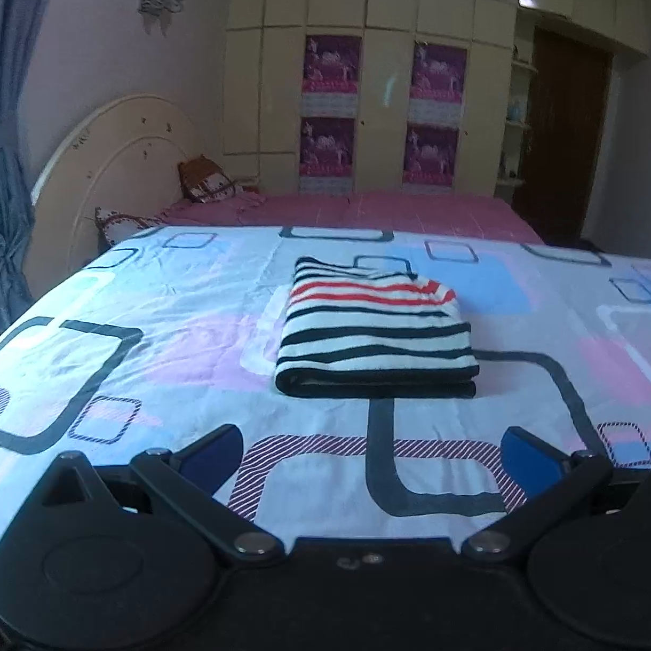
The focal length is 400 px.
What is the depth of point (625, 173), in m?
2.759
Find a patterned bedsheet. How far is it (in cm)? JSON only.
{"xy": [170, 319], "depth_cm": 49.6}
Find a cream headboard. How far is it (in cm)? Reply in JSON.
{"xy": [111, 149], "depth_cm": 113.4}
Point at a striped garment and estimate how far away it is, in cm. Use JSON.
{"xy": [375, 335], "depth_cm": 43.7}
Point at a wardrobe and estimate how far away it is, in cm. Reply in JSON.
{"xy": [373, 79], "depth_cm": 232.4}
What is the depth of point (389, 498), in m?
0.306
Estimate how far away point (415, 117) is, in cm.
248.9
